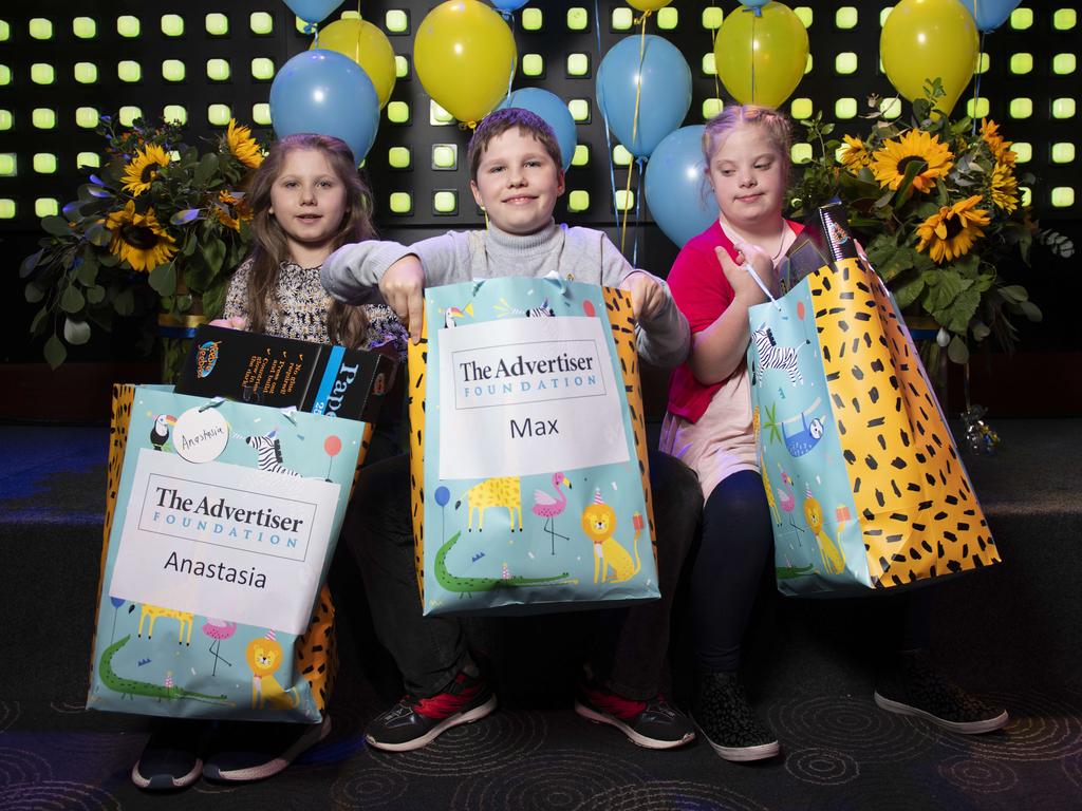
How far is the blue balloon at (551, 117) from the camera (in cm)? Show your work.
Opposite edges: (510, 93), (574, 156)
Actual span: about 19.9 cm
Apparent span = sqrt((574 - 510)^2 + (156 - 93)^2) = 90 px
Focal length: about 980 px
Depth = focal length * actual span / apparent span = 980 * 19.9 / 90 = 216.7 cm
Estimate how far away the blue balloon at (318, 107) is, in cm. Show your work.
Opposite edges: (271, 83), (379, 122)
Actual span: about 23.3 cm
Apparent span = sqrt((379 - 271)^2 + (122 - 83)^2) = 115 px
Depth = focal length * actual span / apparent span = 980 * 23.3 / 115 = 198.6 cm
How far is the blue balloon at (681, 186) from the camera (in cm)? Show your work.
Opposite edges: (668, 134), (686, 243)
Actual span: about 24.0 cm
Apparent span = sqrt((686 - 668)^2 + (243 - 134)^2) = 110 px
Depth = focal length * actual span / apparent span = 980 * 24.0 / 110 = 213.8 cm
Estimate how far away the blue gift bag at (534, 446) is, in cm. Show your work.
Opposite edges: (528, 277), (528, 609)
Actual span: about 34.6 cm
Apparent span = 609 - 277 = 332 px
Depth = focal length * actual span / apparent span = 980 * 34.6 / 332 = 102.1 cm
